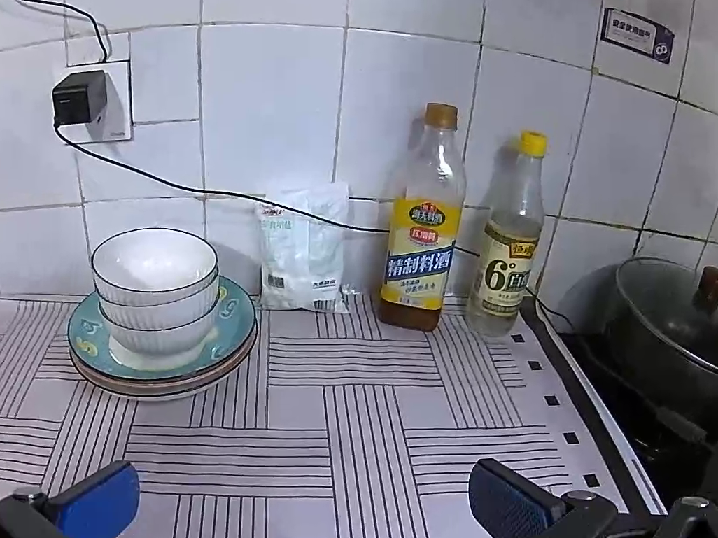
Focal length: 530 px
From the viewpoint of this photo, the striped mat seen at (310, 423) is 48.4 centimetres away.
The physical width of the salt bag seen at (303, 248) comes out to 9.0 centimetres.
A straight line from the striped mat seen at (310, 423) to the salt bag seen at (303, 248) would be 19.1 centimetres long.
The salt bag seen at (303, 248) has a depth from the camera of 56.2 centimetres.
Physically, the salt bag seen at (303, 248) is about 13.5 centimetres in length.
